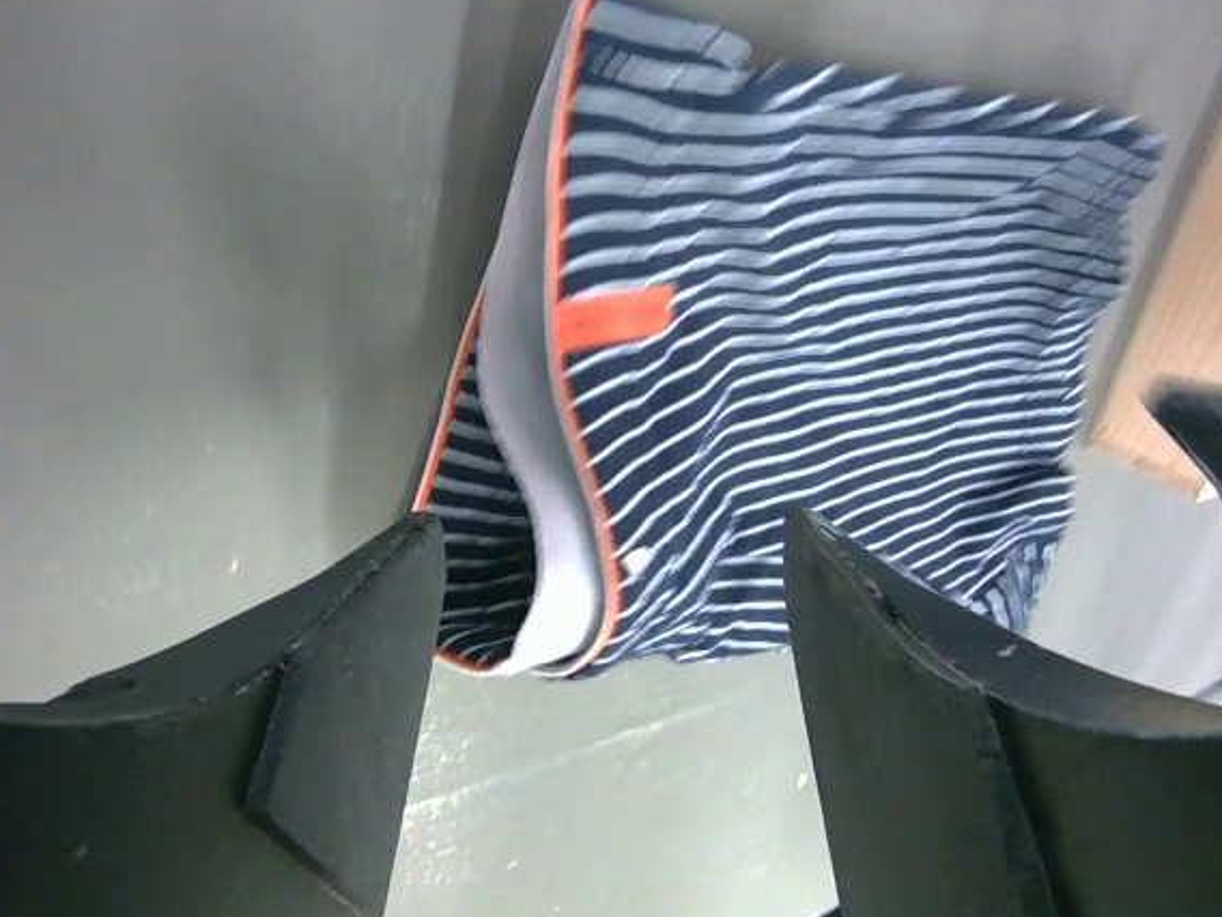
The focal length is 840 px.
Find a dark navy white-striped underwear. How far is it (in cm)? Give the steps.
Pixel: (788, 283)
Edges: (705, 656), (851, 69)
Size in the image = √((851 − 705)² + (656 − 69)²) = 605 px
Physical size ≈ 16.5 cm
Distance from the camera = focal length × physical size ÷ size in the image = 840 × 16.5 ÷ 605 = 22.9 cm
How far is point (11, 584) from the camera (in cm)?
15.3
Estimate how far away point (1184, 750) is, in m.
0.044
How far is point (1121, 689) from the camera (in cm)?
7.4
